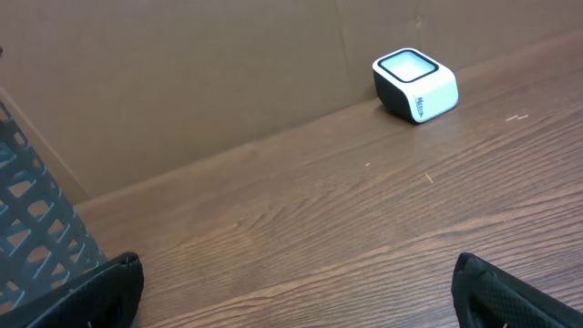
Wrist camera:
If you had to point to where the grey basket at (49, 249) is, would you point left or right of centre?
Answer: left
To tap the white barcode scanner on the edge nearest to the gripper, which edge should the gripper aim for, right or left as seen by the camera?
Answer: left
